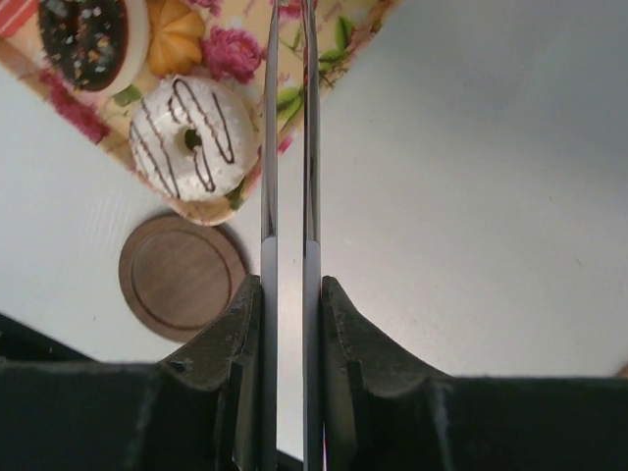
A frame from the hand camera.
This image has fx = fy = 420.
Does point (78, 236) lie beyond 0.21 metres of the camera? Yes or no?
yes
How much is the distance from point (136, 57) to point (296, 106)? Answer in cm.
8.8 centimetres
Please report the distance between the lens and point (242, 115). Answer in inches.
9.0 inches
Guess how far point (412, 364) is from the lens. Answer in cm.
7.6 centimetres
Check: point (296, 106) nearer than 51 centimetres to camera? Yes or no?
yes
